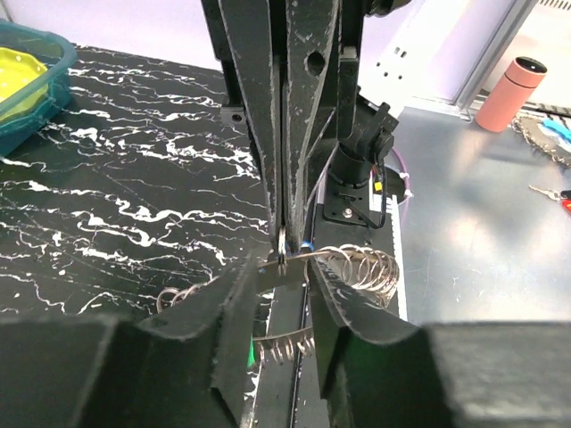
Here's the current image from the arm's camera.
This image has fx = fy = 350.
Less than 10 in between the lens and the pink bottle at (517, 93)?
no
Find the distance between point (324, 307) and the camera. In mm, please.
89 mm
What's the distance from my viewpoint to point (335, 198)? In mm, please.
538 mm
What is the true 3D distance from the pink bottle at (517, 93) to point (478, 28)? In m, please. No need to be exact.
0.14 m
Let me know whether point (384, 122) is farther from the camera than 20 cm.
yes
